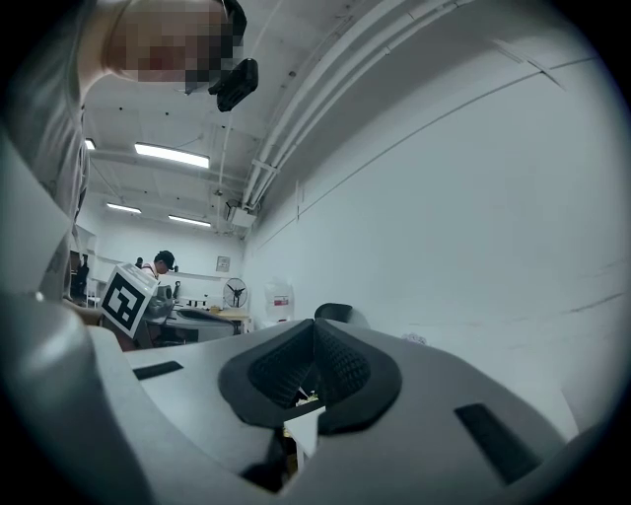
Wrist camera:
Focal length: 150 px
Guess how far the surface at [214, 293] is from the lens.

4450 mm

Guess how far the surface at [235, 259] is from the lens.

5059 mm

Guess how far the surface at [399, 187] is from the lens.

777 mm

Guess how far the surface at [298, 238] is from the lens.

1763 mm

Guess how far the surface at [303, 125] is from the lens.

1196 mm

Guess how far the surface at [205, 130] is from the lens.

1723 mm

